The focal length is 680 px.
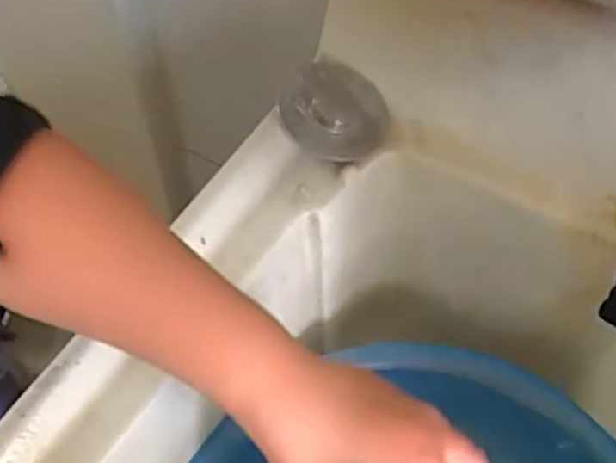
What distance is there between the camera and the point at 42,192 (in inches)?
10.58

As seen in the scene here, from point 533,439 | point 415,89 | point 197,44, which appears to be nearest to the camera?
point 533,439

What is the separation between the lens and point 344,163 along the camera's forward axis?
515 millimetres

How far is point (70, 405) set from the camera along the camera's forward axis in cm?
39.7

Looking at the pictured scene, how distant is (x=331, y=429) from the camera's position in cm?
28.1

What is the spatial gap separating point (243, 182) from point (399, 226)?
146mm

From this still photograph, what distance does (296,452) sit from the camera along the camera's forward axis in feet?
0.916

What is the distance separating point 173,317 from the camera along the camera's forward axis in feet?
0.892

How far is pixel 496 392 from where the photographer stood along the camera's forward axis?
514mm

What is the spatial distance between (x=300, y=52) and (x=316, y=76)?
0.420 ft

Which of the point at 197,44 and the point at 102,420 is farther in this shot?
the point at 197,44

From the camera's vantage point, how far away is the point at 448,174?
1.752 feet

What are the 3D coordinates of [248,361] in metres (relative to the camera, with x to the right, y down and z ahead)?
(-0.025, 0.054, 0.276)

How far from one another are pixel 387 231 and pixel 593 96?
0.183m

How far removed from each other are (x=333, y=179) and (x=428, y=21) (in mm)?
134

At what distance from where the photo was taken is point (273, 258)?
50.3cm

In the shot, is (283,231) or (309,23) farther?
(309,23)

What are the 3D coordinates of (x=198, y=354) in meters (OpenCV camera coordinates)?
(-0.045, 0.051, 0.274)

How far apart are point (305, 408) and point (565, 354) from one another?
351 mm

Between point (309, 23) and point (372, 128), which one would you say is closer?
point (372, 128)

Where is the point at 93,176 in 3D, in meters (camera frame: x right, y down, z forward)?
(-0.089, -0.021, 0.286)

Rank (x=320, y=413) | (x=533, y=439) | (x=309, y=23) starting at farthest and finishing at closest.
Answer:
(x=309, y=23) > (x=533, y=439) > (x=320, y=413)

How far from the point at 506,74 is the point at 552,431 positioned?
25.7cm
